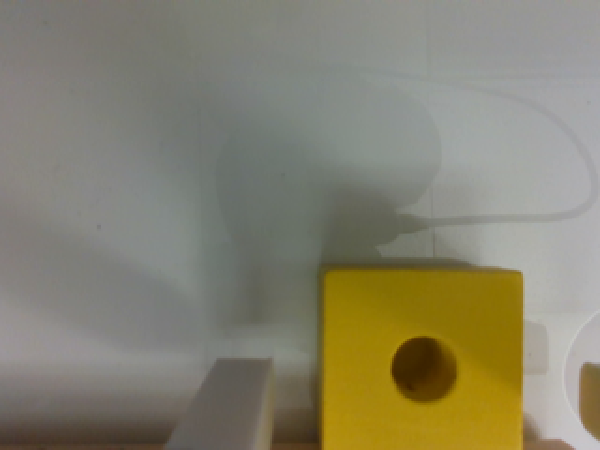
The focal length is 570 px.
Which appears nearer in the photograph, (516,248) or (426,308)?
(426,308)

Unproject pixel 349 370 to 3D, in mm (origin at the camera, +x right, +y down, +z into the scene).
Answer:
(12, 37, 143)

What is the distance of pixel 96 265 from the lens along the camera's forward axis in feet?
0.558

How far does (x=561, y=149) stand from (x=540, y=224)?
0.024 meters

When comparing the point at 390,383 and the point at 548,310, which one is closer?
the point at 390,383

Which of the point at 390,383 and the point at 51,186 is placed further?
the point at 51,186

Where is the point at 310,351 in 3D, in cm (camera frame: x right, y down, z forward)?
(0.3, 3.8, 17.3)

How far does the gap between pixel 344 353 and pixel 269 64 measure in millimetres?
87

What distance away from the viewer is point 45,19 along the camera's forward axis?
0.169 meters

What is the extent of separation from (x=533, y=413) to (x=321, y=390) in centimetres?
7.1

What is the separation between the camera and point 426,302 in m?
0.144

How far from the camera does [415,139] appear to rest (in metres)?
0.174

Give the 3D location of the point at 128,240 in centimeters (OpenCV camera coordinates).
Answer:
(-5.1, 0.5, 17.1)

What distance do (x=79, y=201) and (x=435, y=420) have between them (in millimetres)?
116

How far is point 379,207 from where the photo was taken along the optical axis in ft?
0.569

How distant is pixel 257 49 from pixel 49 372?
4.45 inches

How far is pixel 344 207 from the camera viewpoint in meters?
0.173

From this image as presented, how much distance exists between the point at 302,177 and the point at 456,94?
0.053 meters

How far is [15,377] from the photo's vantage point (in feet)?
0.555

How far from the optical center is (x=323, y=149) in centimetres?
17.3

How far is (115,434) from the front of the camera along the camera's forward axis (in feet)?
0.559
